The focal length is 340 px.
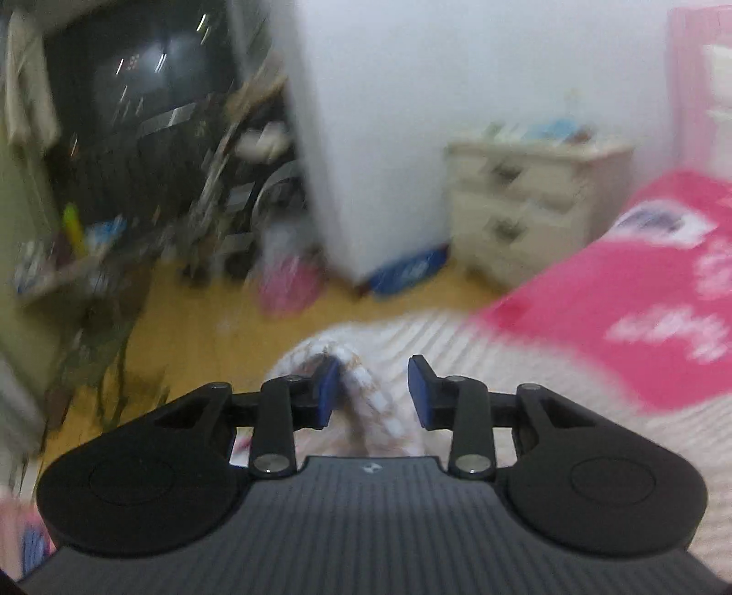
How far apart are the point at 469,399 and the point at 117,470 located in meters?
0.085

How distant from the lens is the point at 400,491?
0.052m

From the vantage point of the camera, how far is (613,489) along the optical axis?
0.043 m

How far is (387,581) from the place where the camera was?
0.034 meters

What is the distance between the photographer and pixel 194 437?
6.2cm

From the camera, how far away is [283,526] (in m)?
0.043

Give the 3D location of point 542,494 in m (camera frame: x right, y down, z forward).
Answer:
(0.030, 0.034, 0.047)

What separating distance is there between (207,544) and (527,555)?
4.7cm

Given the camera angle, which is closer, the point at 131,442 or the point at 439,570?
the point at 439,570

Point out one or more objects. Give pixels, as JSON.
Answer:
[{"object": "bed", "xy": [571, 315]}, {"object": "yellowish floor", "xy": [206, 330]}, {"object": "white wall", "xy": [457, 68]}]

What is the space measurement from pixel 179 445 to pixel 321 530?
36 mm

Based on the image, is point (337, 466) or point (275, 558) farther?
point (337, 466)

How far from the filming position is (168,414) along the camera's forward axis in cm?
7.3

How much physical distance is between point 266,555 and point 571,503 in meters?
0.050

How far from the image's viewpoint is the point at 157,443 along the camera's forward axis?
0.057m

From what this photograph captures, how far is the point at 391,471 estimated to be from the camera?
5.7cm

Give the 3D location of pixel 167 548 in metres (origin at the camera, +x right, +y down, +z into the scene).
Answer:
(-0.031, 0.037, 0.034)
